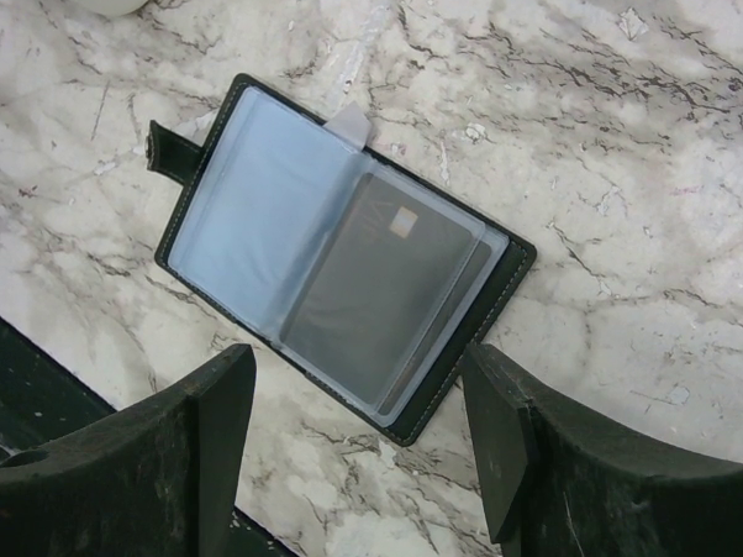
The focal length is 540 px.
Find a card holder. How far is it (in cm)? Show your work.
Position in the image: (367, 273)
Edge pixels: (251, 330), (370, 150)
Size in pixels = sqrt((370 - 251)^2 + (330 - 150)^2) = 216 px
Physical size ≈ 9.8 cm
Distance from the camera = focal length * physical size / size in pixels = 540 * 9.8 / 216 = 24.5 cm
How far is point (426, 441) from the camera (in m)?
0.236
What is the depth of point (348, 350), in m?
0.232
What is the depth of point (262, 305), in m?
0.245
